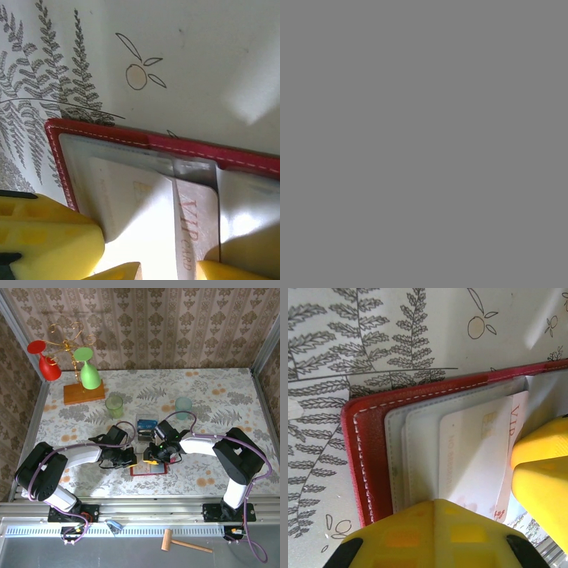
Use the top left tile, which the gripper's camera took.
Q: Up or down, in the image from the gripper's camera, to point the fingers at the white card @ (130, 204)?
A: up
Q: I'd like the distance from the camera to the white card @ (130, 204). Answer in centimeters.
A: 10.3
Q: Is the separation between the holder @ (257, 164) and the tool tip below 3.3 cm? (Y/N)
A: N
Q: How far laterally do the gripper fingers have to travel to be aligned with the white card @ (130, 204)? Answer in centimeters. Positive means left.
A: 1.5
